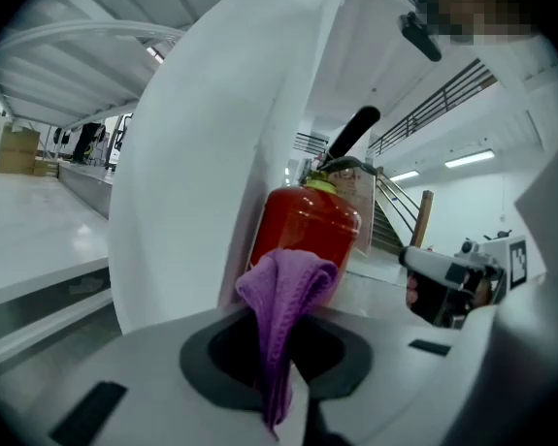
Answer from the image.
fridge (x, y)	fridge not found
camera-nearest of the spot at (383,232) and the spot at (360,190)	the spot at (360,190)
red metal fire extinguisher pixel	(308,227)
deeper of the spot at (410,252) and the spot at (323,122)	the spot at (323,122)
